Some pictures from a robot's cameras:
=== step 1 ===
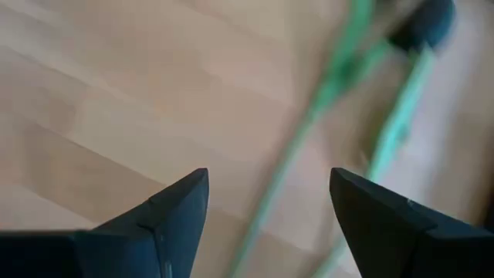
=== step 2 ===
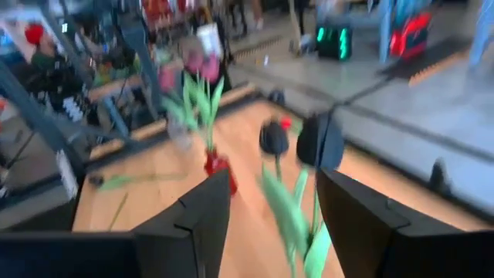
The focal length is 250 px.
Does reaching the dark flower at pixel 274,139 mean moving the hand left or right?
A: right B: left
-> A: right
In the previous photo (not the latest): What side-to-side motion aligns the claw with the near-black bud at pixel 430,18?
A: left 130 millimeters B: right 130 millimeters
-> B: right 130 millimeters
